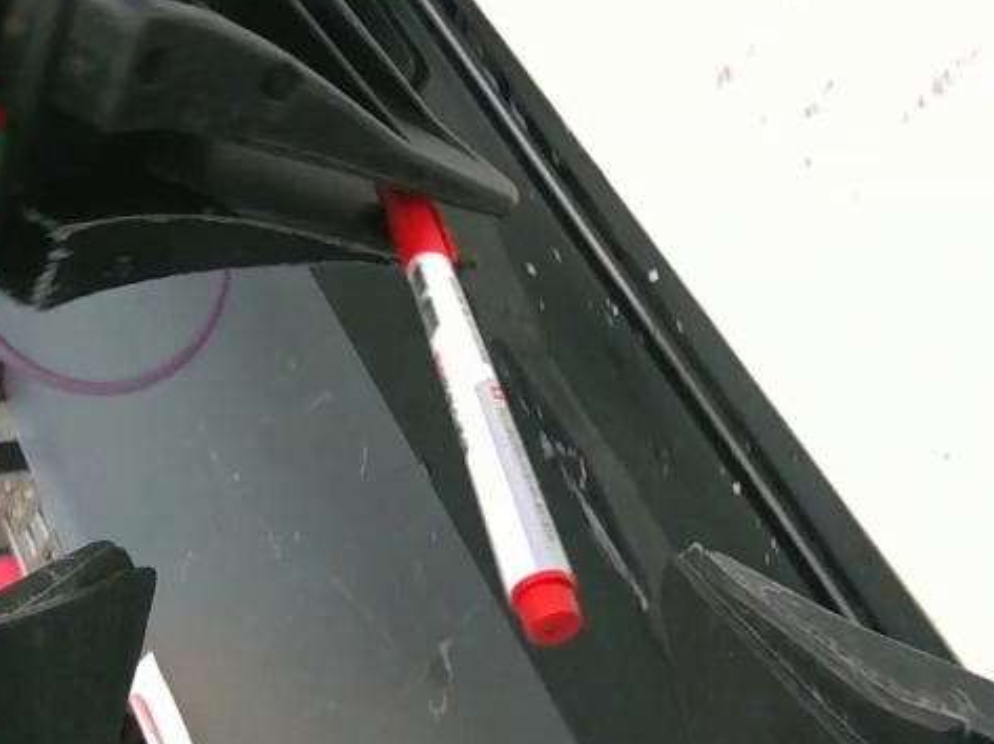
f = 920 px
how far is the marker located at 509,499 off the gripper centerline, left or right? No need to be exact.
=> 2cm right
